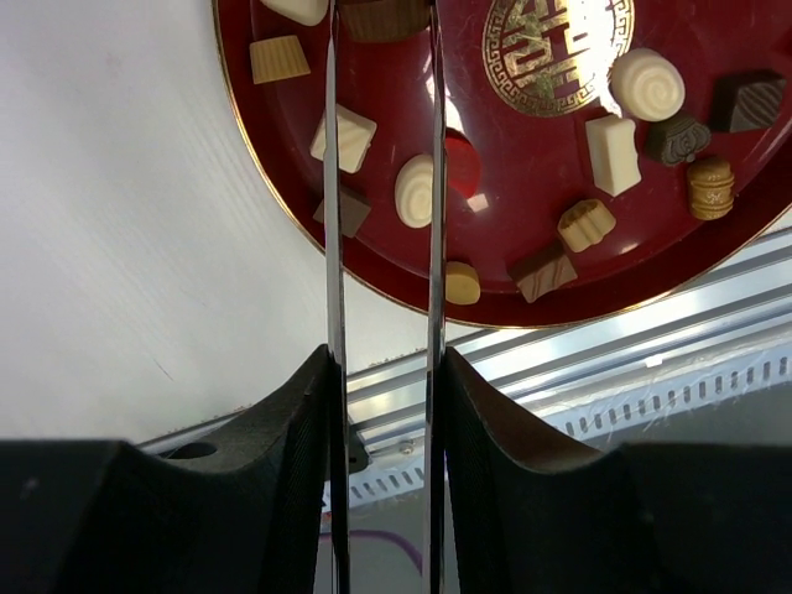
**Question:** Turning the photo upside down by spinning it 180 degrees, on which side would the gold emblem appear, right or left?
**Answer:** left

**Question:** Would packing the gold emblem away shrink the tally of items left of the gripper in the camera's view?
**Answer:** no

